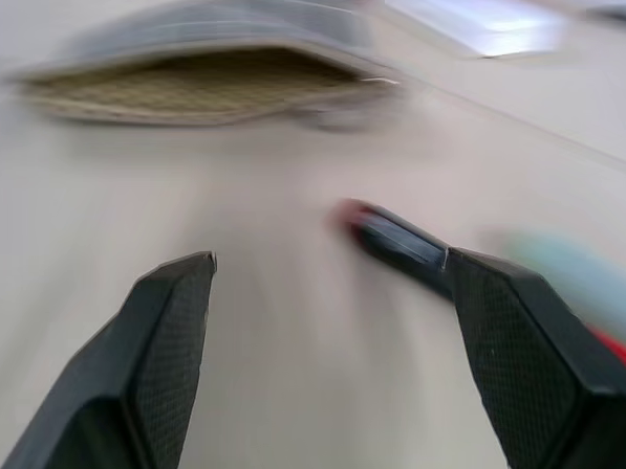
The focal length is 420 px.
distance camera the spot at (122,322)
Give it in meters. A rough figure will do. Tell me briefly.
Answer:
Along the camera's viewing axis, the spot at (122,322) is 0.06 meters out.
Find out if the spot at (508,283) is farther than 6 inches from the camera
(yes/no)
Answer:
no
